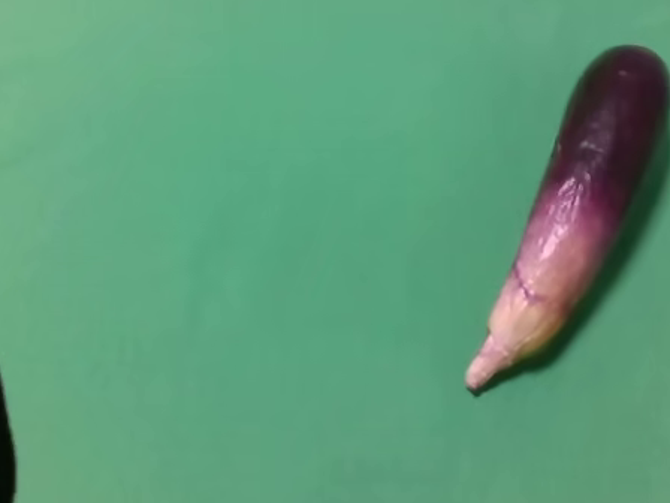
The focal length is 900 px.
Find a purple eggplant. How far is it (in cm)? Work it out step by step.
Pixel: (621, 99)
Endpoints: (533, 209), (614, 240)
Size in pixels = √((614 − 533)² + (240 − 209)²) = 87 px
Actual size ≈ 3.3 cm
Distance = focal length × actual size ÷ size in pixels = 900 × 3.3 ÷ 87 = 34.1 cm
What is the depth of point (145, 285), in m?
0.36
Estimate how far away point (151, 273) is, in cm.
36.8
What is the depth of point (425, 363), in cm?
35.5
